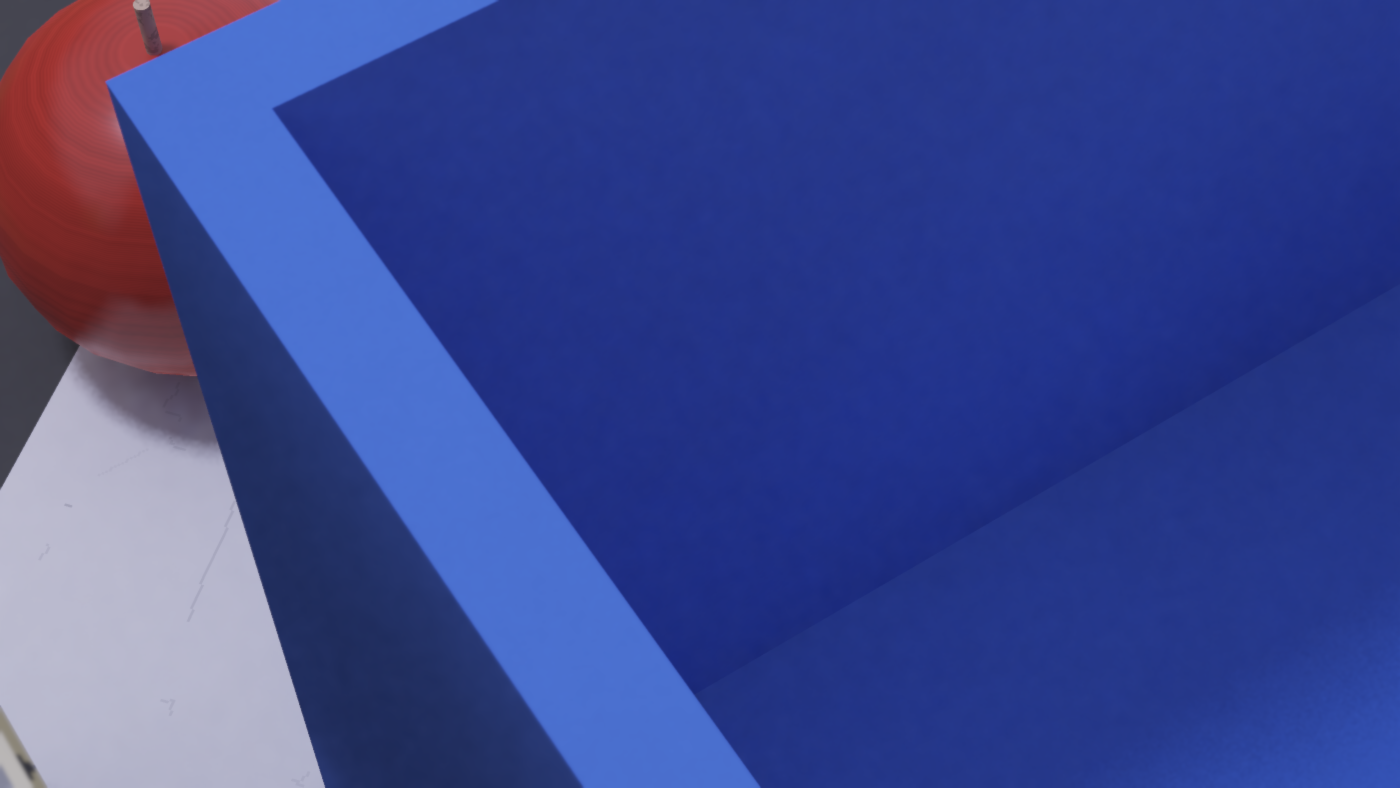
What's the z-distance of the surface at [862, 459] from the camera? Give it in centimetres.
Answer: Maybe 37.0 cm.
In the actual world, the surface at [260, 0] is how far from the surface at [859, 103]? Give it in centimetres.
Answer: Estimated: 13.9 cm.
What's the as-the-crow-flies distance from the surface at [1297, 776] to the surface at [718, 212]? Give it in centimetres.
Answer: It's about 14.5 cm.
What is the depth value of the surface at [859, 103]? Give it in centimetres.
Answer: Roughly 30.1 cm from the viewpoint.
